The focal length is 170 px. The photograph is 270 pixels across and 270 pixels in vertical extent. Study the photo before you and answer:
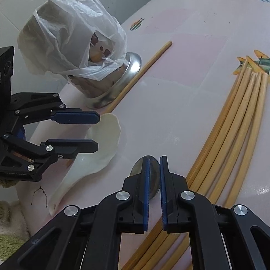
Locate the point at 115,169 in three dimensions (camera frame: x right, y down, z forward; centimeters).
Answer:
(-2.1, 3.6, 17.7)

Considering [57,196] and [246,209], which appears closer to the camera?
[246,209]

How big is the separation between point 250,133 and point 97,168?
159 mm

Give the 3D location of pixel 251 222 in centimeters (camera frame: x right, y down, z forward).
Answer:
(5.0, 4.1, 5.5)

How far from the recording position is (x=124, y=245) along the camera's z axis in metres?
0.130

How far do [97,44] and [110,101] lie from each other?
0.085 meters

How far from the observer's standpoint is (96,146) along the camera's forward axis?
0.590 ft

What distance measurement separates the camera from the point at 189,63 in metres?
0.189

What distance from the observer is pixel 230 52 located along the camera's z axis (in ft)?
0.521

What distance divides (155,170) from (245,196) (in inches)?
3.08

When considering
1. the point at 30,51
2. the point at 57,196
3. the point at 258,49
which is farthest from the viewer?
the point at 57,196

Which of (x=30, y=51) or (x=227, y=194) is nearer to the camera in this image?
(x=227, y=194)

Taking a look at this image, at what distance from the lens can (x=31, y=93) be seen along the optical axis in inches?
8.48

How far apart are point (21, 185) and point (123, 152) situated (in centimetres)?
28.8

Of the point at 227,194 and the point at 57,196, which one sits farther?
the point at 57,196

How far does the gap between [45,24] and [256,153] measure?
24.1 centimetres

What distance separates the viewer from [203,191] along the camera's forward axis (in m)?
0.114

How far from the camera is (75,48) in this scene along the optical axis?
171mm

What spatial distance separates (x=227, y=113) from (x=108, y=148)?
134 millimetres

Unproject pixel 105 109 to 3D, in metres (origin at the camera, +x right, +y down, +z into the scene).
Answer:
(-0.043, -0.036, 0.240)

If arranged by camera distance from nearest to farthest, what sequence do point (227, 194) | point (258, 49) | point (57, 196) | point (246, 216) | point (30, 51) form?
1. point (246, 216)
2. point (227, 194)
3. point (258, 49)
4. point (30, 51)
5. point (57, 196)

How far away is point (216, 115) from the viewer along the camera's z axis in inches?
5.48

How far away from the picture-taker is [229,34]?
171 mm
